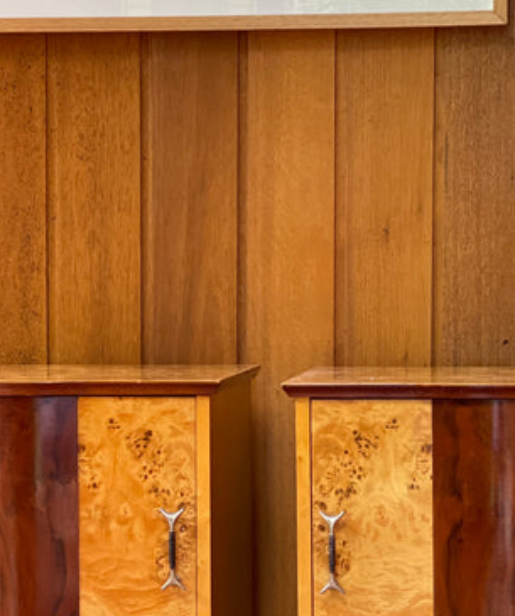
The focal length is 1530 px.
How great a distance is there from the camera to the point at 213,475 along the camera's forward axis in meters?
2.24

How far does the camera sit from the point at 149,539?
2.23 meters

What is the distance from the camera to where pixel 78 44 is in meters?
2.71

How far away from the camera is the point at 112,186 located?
2.71 m

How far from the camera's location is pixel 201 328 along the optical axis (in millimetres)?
2693

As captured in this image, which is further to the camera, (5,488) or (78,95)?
(78,95)

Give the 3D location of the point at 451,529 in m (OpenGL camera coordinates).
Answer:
(0.28, -0.32, -2.18)

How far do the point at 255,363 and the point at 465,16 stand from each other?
0.69 m

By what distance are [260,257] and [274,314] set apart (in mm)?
103

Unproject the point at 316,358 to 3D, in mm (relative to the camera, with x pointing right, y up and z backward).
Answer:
(103, -88, -2670)

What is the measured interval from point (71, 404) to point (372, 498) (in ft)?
1.51

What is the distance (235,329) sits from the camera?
2.69 m

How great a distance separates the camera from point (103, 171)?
2710mm

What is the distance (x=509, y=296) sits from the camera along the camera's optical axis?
262 cm

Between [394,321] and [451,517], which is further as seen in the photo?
[394,321]

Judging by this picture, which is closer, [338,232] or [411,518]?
[411,518]

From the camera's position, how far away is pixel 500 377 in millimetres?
2281

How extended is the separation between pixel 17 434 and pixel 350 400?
0.49m

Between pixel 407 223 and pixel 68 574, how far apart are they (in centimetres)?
86

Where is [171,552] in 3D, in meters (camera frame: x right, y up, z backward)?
(-0.13, -0.36, -2.21)

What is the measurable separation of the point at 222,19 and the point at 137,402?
759 millimetres
